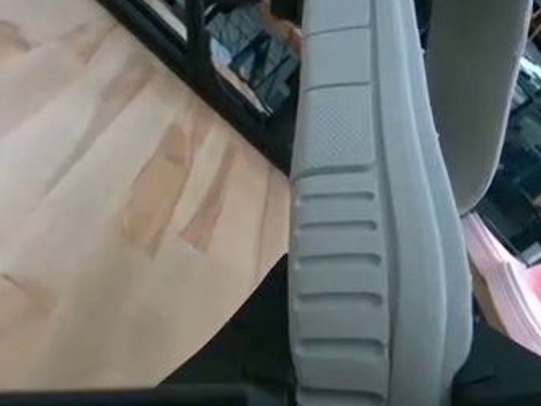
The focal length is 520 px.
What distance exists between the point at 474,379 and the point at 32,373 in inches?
10.26

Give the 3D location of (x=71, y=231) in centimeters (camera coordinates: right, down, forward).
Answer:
(-13.0, 1.9, 35.1)

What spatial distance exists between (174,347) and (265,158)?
39.2 centimetres

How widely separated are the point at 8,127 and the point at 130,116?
0.489 ft

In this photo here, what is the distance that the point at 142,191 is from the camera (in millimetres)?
441

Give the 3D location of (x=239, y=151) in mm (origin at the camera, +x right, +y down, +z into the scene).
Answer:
(-37, -65, 658)

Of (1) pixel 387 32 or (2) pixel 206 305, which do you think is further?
(2) pixel 206 305

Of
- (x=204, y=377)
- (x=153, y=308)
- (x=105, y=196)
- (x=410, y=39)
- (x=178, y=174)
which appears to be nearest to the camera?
(x=204, y=377)

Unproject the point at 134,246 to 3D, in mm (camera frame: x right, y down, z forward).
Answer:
(-99, 31, 390)

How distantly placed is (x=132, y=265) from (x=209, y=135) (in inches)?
10.83

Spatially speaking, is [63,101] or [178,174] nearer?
[63,101]

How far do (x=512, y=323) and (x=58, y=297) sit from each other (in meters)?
0.32

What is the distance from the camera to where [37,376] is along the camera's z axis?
0.884 feet

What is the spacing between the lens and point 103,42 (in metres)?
0.56

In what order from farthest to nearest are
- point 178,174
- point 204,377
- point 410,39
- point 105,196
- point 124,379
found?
point 178,174 > point 105,196 > point 124,379 > point 410,39 > point 204,377

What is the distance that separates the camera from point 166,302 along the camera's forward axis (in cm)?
37.6

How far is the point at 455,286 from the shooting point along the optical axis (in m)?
0.07

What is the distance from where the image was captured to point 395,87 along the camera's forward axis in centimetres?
7.8

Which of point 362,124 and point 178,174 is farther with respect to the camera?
point 178,174

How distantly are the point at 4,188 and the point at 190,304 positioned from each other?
0.15 metres

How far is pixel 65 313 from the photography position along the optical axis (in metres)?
0.31

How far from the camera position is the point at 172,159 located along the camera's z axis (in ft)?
1.69

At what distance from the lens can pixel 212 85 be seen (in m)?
0.67
